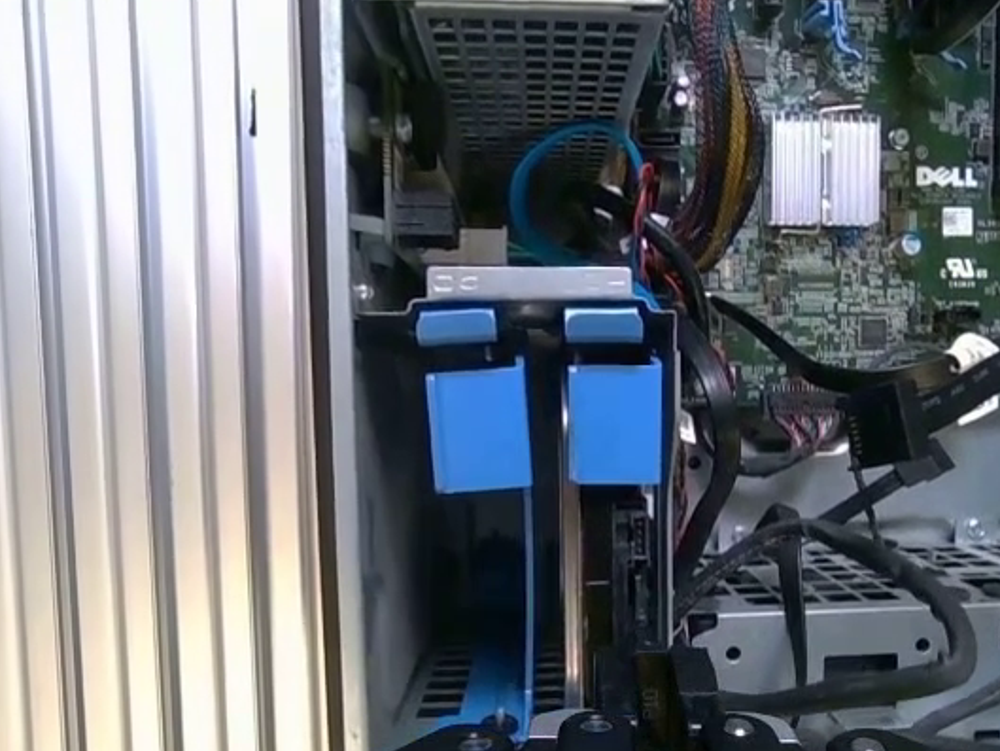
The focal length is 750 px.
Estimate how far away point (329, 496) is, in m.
0.149
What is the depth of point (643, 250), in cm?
22.0
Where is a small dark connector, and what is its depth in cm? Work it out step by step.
Location: (885, 422)
Endpoints: (880, 386), (893, 465)
Span in pixels = √((893 − 880)² + (465 − 386)²) = 80 px
Actual span ≈ 1.4 cm
Depth = focal length × actual span / span in pixels = 750 × 1.4 / 80 = 13.1 cm
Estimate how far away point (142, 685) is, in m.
0.310
